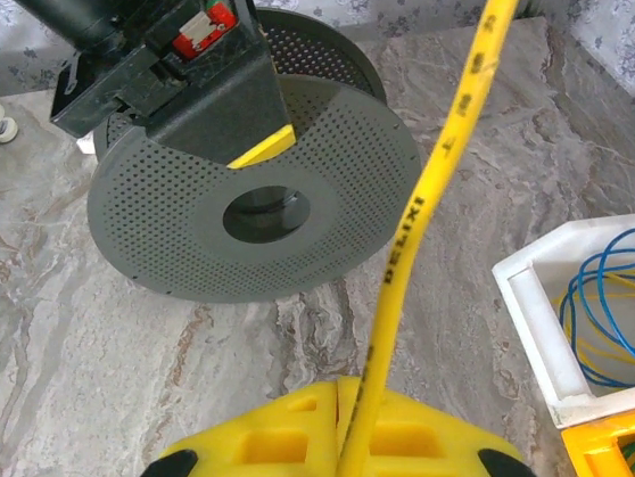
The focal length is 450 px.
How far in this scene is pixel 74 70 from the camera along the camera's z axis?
0.151 meters

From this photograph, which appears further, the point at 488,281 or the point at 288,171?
the point at 488,281

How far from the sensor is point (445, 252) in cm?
38.3

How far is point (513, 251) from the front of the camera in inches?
15.06

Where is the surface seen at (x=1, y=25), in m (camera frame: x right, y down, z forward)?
(-0.347, -0.234, 0.494)

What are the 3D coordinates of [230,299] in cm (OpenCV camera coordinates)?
(-6.2, 4.4, 32.3)

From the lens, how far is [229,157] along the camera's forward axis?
0.198 m

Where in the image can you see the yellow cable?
(431, 177)

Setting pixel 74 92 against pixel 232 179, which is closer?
pixel 74 92

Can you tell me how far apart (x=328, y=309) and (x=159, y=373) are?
0.134m

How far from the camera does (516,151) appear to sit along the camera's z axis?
0.447 m

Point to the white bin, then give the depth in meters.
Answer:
(530,302), 0.312 meters

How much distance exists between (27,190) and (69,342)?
0.566 ft

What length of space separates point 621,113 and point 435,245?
29.1cm

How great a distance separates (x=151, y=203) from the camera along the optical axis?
0.226m

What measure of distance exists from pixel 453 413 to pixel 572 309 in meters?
0.116

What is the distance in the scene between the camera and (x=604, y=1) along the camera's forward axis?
0.504 m

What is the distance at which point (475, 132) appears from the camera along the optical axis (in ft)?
1.517

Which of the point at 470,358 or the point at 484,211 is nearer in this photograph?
the point at 470,358
